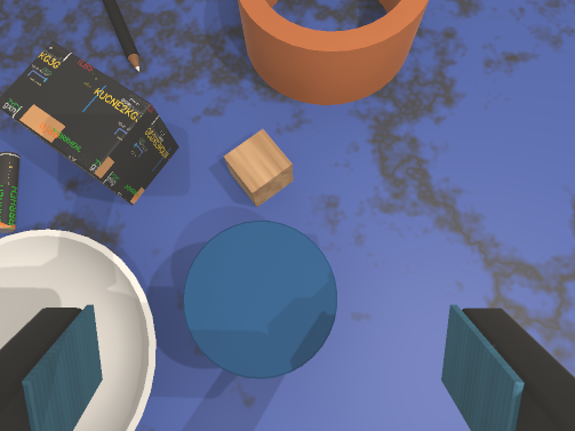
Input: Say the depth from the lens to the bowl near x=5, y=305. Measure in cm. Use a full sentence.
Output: Seen from the camera, the bowl near x=5, y=305 lies at a depth of 20.8 cm.
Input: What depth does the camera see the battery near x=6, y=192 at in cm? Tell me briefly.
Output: The depth of the battery near x=6, y=192 is 22.2 cm.
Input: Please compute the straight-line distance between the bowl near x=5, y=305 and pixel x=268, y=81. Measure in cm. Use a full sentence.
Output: As the crow flies, the bowl near x=5, y=305 to pixel x=268, y=81 is 18.1 cm.
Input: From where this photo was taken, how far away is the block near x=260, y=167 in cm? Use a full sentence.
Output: From the look of it, the block near x=260, y=167 is 20.6 cm from the camera.
